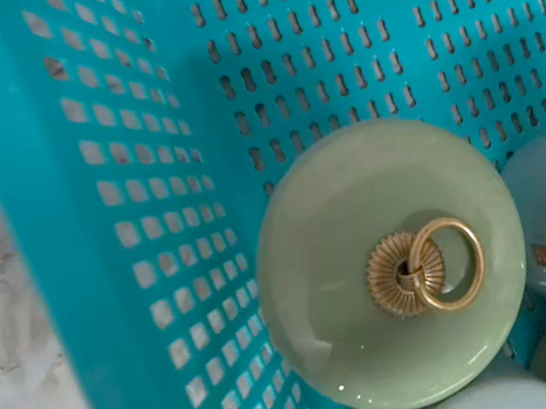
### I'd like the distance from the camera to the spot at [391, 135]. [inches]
5.7 in.

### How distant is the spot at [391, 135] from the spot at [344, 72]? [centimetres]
9.4 cm.

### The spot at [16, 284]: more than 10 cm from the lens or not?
Yes.

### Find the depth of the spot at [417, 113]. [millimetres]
230 mm.

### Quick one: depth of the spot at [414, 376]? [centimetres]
13.9 cm.

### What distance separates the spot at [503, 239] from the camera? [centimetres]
14.1 cm.

